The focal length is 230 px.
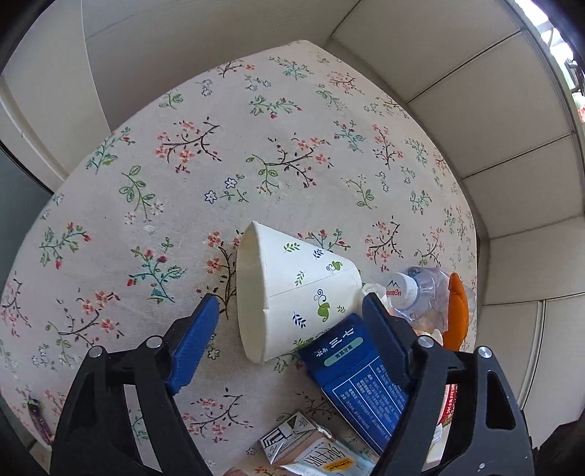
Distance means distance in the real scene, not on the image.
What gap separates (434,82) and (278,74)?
703 mm

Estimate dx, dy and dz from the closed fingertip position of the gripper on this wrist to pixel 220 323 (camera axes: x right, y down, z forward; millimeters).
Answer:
(-49, 22, 10)

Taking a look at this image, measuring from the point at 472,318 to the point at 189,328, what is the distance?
464 mm

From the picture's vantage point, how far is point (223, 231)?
15.3 centimetres

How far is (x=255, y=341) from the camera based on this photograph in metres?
0.122

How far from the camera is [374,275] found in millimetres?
203

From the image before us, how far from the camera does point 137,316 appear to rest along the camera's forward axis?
116 mm

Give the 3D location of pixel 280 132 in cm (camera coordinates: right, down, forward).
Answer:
(-1.1, -9.5, 18.5)

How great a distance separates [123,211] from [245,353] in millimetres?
126

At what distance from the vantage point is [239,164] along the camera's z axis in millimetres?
166

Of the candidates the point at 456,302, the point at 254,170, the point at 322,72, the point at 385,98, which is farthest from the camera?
the point at 385,98

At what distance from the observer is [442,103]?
56.4 cm

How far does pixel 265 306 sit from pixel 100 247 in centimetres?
11.8

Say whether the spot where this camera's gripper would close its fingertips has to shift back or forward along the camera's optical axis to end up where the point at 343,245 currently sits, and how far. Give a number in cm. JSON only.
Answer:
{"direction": "forward", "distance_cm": 6.2}

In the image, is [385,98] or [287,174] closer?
[287,174]

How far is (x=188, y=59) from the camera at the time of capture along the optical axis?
22.1 cm

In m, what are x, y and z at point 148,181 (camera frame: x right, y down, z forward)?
(-0.102, -0.042, 0.133)

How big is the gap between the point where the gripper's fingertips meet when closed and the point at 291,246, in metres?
0.032

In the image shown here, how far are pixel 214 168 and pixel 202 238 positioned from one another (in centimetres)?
5.3

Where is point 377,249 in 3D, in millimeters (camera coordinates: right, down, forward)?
(83, 10, 209)

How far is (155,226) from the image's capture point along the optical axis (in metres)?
0.131

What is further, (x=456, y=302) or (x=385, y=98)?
(x=385, y=98)

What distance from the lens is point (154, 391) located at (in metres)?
0.046

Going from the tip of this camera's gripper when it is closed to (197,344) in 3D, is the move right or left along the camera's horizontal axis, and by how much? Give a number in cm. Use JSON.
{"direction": "left", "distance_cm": 4.0}

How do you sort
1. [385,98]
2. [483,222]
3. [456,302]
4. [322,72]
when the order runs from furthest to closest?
[483,222]
[385,98]
[322,72]
[456,302]

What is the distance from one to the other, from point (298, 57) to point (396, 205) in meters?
0.223

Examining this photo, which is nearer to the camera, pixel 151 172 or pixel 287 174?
pixel 151 172
